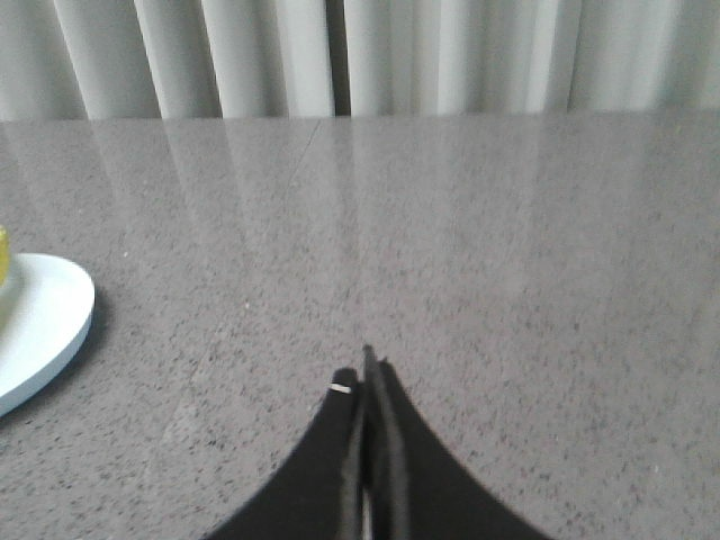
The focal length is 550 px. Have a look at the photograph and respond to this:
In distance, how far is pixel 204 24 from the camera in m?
0.715

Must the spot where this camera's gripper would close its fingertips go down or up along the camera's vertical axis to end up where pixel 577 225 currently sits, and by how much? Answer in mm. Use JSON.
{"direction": "up", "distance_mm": 58}

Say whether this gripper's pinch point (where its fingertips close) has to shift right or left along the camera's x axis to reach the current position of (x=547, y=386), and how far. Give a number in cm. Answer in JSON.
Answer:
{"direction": "right", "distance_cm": 10.4}

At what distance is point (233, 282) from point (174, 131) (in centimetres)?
38.0

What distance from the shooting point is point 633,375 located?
317 millimetres

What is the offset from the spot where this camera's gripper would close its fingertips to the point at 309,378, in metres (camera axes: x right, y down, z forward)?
(-0.030, 0.040, 0.211)

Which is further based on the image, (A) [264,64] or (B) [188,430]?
(A) [264,64]

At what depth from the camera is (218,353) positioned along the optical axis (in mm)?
349

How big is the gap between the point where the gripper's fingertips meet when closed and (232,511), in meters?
0.175

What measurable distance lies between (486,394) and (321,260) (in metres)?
0.178

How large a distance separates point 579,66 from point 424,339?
0.499 metres

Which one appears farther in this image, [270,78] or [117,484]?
[270,78]

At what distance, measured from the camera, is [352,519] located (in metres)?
0.065

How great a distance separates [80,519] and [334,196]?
1.139ft

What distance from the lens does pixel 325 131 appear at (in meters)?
0.690

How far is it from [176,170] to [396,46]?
31.4 cm

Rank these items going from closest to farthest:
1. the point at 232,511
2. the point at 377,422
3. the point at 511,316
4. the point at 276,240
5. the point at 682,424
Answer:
the point at 377,422 < the point at 232,511 < the point at 682,424 < the point at 511,316 < the point at 276,240

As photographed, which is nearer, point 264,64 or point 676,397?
point 676,397

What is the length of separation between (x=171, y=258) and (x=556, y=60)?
1.659 ft

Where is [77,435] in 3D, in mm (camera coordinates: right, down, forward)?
(-150, 96, 301)

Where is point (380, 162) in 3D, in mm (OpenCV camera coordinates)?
(26, -102, 599)

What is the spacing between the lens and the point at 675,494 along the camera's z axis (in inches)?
9.98

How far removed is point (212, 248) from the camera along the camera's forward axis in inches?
18.17

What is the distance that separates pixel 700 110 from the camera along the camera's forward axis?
2.229ft

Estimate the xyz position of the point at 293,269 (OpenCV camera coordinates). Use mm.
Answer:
(-49, 10, 429)

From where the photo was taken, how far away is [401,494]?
0.229 ft

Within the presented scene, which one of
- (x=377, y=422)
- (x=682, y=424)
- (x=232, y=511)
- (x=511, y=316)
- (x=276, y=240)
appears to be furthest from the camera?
(x=276, y=240)
